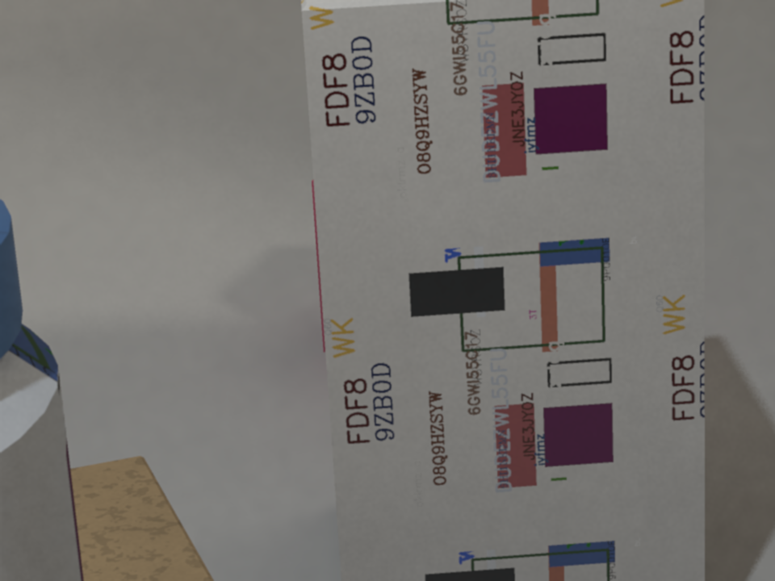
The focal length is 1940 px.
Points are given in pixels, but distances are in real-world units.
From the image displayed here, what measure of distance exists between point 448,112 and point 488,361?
0.043m

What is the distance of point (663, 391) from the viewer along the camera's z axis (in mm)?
326

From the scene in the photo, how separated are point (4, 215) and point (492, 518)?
0.471 ft

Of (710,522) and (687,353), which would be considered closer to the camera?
(687,353)

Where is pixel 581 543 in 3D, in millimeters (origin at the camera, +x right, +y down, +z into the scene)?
(33, 44, 335)

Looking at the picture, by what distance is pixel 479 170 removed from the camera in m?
0.312

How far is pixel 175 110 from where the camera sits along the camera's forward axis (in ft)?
2.455

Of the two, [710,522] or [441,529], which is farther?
[710,522]

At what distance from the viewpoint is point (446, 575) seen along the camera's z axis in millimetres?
335

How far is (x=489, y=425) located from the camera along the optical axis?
0.327 m

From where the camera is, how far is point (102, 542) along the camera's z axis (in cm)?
31.5

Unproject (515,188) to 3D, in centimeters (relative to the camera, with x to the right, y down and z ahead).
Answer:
(2.1, -1.6, 31.3)

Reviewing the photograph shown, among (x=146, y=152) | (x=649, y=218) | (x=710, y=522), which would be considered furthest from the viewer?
(x=146, y=152)

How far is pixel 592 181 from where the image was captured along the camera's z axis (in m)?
0.314

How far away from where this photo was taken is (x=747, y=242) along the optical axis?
559mm

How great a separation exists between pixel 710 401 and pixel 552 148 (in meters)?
0.155

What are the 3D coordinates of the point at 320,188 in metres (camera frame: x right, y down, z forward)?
(-0.011, -0.016, 0.311)

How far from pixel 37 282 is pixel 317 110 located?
10.61 inches

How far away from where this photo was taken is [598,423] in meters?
0.328

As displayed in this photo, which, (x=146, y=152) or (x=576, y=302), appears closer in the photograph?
(x=576, y=302)

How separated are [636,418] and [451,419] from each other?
3.1 centimetres

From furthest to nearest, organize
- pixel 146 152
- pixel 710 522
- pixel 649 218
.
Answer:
1. pixel 146 152
2. pixel 710 522
3. pixel 649 218
